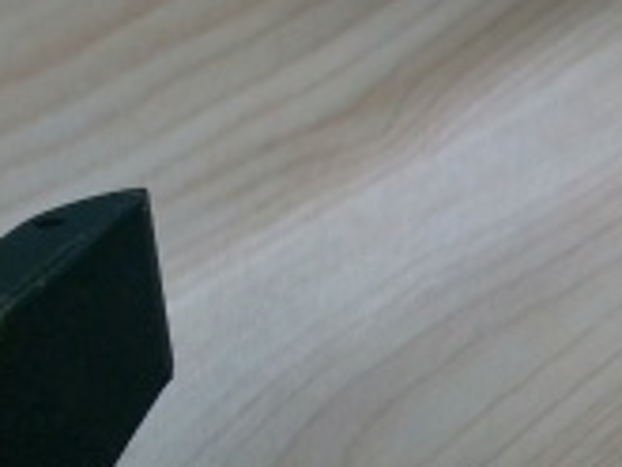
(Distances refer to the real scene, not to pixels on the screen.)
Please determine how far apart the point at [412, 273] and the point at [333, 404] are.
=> 0.021 m
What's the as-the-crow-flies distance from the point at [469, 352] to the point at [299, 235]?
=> 0.030 m
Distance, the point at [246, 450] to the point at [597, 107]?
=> 0.074 m
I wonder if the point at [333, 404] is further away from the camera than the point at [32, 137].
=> nope
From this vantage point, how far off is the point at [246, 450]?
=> 0.108 m
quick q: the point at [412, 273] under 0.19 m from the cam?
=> yep
